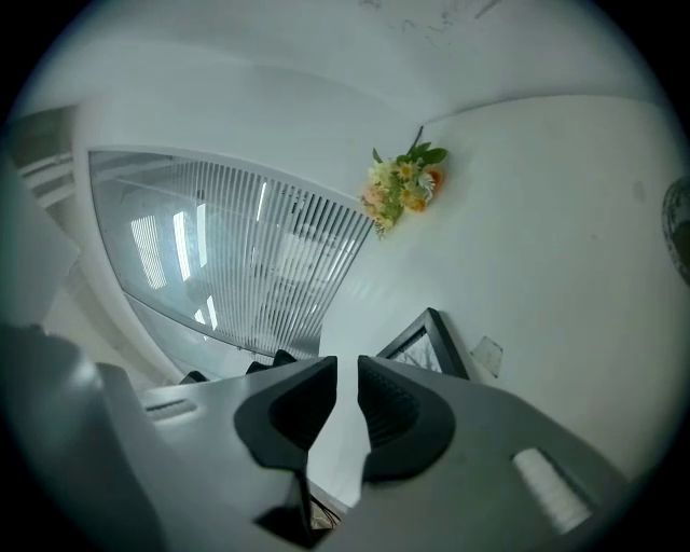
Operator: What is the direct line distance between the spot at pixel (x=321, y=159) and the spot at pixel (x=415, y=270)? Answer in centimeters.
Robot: 41.8 cm
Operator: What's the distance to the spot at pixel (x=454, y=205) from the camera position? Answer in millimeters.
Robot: 181 mm
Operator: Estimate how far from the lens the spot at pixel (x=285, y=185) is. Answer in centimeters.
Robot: 45.5 cm
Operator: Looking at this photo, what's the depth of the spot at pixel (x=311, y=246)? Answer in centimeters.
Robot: 56.6 cm
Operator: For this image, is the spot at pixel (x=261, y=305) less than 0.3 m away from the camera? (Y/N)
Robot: N
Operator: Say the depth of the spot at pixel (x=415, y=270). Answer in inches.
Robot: 9.0 in
